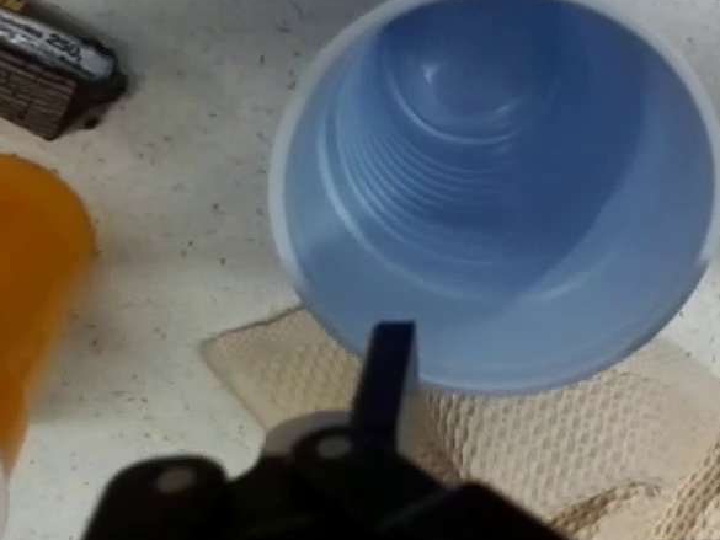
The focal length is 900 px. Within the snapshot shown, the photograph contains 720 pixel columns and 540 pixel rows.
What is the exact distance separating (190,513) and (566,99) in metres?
0.202

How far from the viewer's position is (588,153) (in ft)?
0.824

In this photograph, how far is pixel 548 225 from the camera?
9.77 inches

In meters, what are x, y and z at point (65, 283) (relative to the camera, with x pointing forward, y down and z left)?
(0.293, 0.004, 0.089)

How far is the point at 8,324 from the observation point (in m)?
0.248

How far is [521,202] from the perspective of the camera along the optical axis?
26.3cm

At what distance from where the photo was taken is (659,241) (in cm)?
20.2

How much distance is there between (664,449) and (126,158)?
0.209 meters

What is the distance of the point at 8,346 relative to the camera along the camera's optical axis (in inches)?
9.55

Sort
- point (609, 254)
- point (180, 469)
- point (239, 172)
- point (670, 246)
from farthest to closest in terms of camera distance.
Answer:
point (239, 172), point (609, 254), point (670, 246), point (180, 469)

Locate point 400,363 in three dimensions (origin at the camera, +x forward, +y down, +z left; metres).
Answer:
(0.141, 0.015, -0.007)

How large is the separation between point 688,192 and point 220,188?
169 mm

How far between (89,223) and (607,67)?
0.591 ft

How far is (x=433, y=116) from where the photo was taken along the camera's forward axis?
0.287 metres

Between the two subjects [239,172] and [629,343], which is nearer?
[629,343]

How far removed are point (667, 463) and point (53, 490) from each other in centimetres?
24.4

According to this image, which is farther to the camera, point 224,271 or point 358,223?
point 224,271

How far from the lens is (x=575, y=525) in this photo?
307 millimetres

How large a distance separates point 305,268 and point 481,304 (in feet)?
0.199

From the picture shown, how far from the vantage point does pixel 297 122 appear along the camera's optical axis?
18.3 cm

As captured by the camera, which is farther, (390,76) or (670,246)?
(390,76)

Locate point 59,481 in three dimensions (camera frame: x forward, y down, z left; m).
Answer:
(0.384, 0.085, 0.119)

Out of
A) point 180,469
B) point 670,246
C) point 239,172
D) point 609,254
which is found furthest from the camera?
point 239,172
